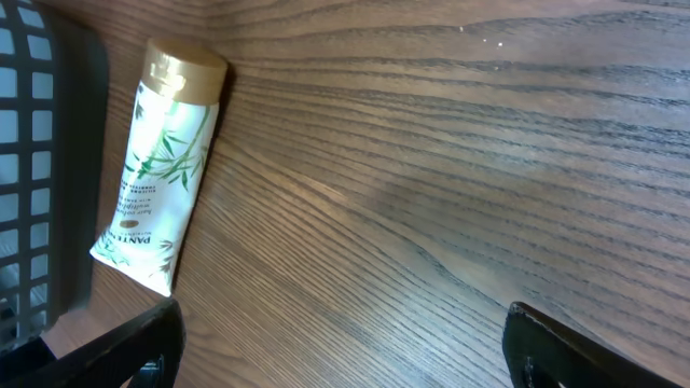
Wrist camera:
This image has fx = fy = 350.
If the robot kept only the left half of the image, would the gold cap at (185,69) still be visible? yes
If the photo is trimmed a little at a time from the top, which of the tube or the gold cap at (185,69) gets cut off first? the gold cap
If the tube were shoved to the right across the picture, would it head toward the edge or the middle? the middle
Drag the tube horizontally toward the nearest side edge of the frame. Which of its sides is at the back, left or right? right
